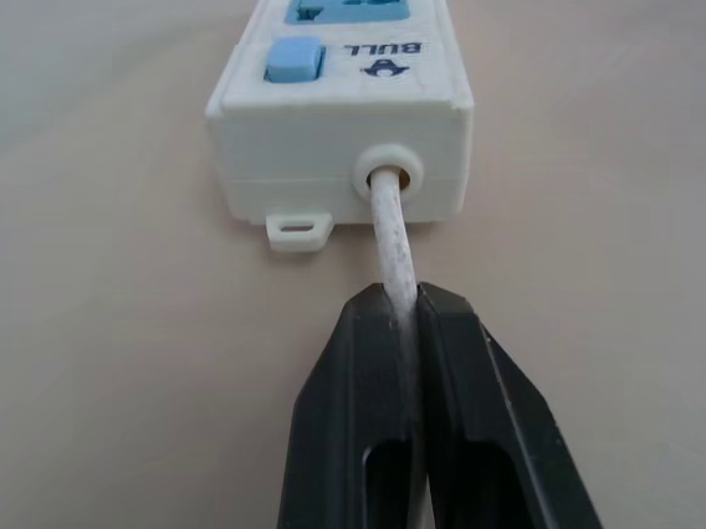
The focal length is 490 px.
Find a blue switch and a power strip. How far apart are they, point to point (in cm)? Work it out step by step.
Blue switch: pixel (293, 57), depth ≈ 11.4 cm
Power strip: pixel (343, 83), depth ≈ 11.1 cm
Gap across the image ≈ 1.4 cm
Depth gap = 11.4 - 11.1 = 0.3 cm
Distance = √(gap across the image² + depth gap²) = √(1.4² + 0.3²) = 1.4 cm
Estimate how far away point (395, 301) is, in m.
0.092
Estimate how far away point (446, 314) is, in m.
0.076
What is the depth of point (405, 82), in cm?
11.0
